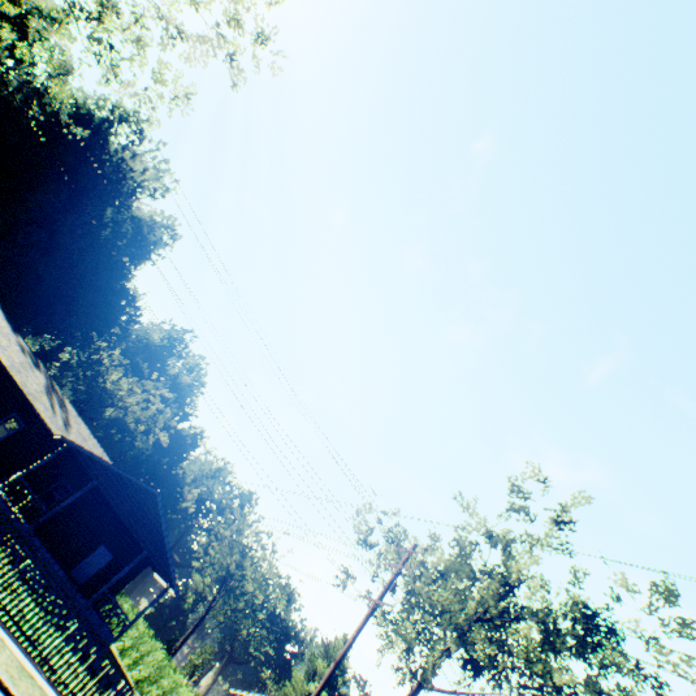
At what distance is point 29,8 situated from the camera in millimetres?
47840

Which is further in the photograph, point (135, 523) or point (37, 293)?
point (37, 293)

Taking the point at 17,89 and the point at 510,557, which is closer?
the point at 510,557

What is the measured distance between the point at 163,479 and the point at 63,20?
2608 inches

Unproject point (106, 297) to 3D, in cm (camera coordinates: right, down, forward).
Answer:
(-3192, -672, 5238)

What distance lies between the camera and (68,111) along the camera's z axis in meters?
47.1

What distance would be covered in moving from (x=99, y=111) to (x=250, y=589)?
7340 cm

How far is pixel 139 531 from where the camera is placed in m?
23.2

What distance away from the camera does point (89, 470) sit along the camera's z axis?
22.0m

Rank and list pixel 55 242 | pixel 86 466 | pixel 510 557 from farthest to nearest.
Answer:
pixel 55 242 → pixel 510 557 → pixel 86 466

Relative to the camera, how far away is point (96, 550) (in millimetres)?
25876

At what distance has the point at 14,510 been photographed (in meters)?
19.7

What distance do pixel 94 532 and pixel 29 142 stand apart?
1637 inches

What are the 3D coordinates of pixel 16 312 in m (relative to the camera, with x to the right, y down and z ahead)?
(-51.47, -5.49, 60.85)

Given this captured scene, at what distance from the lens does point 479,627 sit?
26.4 meters

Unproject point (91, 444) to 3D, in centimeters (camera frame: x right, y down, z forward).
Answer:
(-1879, 698, 2937)

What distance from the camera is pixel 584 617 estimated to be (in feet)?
71.0

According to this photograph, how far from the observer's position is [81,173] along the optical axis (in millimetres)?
46416

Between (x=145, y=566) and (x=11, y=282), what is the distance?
1806 inches

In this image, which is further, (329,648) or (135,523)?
(329,648)

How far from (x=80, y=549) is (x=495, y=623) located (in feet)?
84.6

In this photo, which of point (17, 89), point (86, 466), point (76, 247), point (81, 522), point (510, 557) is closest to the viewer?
point (86, 466)

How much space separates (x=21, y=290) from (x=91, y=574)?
45.2 metres
